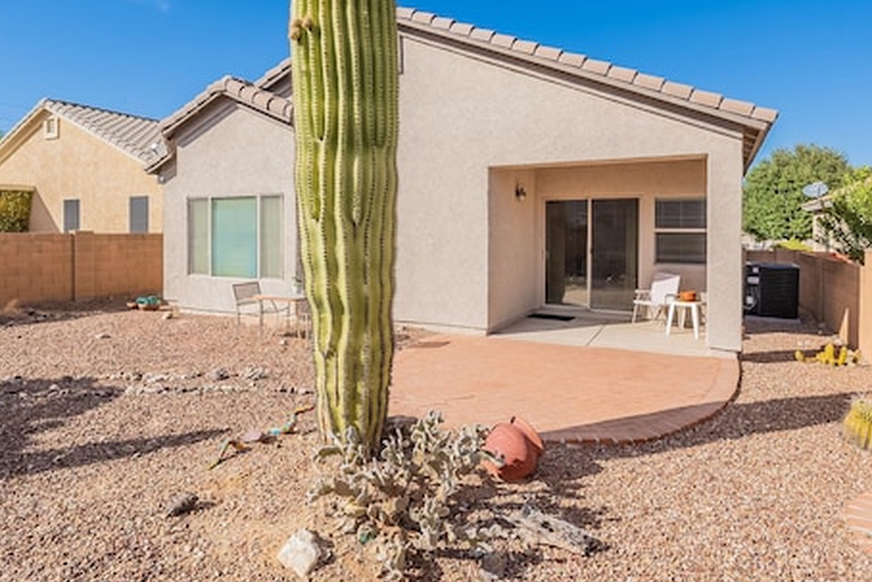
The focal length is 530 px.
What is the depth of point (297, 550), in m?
3.318
